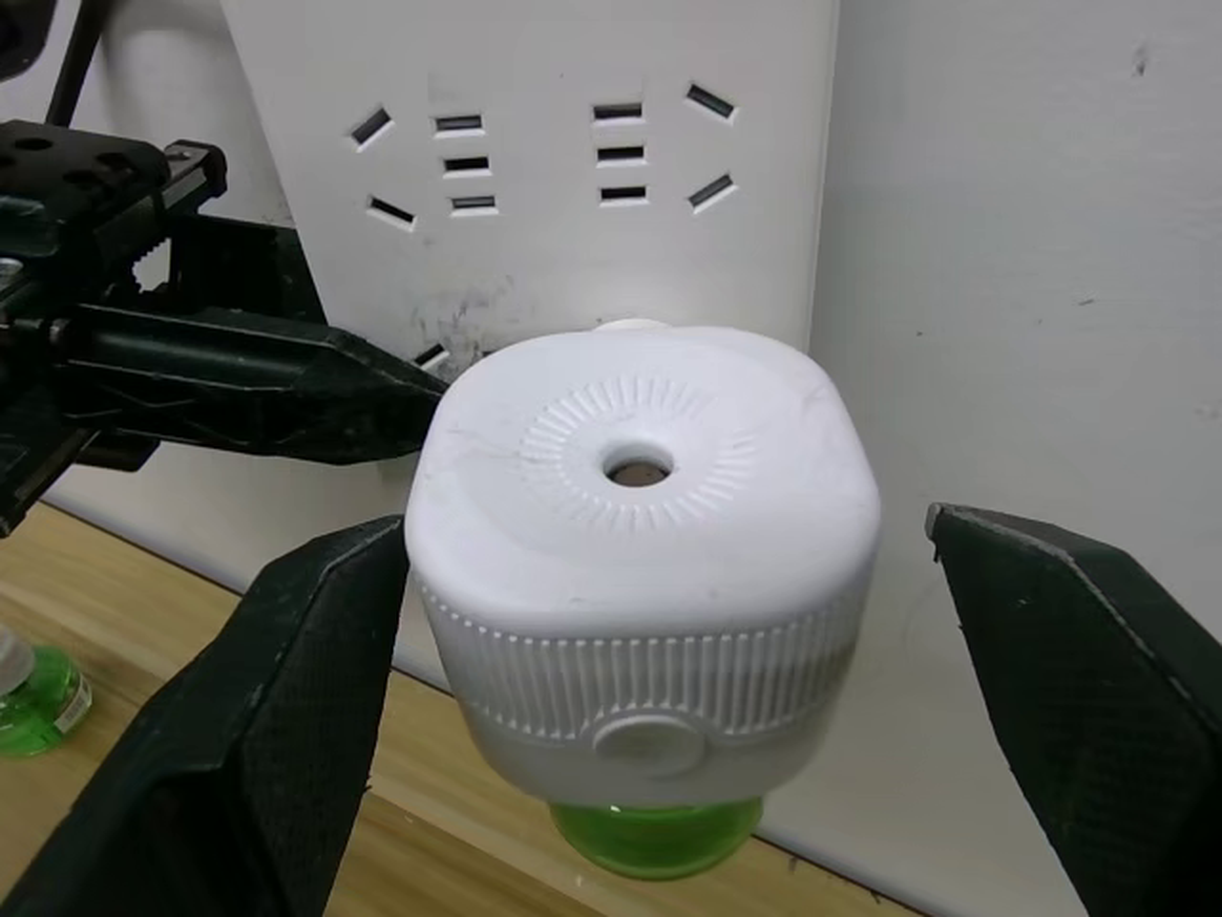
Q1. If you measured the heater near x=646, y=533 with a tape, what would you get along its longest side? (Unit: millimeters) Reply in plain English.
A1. The maximum extent of the heater near x=646, y=533 is roughly 78 mm.

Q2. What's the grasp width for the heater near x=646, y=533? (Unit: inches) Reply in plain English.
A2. To grasp the heater near x=646, y=533, the gripper must open about 2 in.

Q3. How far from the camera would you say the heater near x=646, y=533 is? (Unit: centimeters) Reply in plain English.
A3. The heater near x=646, y=533 is at a depth of 8 cm.

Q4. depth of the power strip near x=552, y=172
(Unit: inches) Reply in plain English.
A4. The power strip near x=552, y=172 sits 4 in from the camera.

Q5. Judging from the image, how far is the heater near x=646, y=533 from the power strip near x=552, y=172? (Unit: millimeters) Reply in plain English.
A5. As the crow flies, the heater near x=646, y=533 to the power strip near x=552, y=172 is 62 mm.

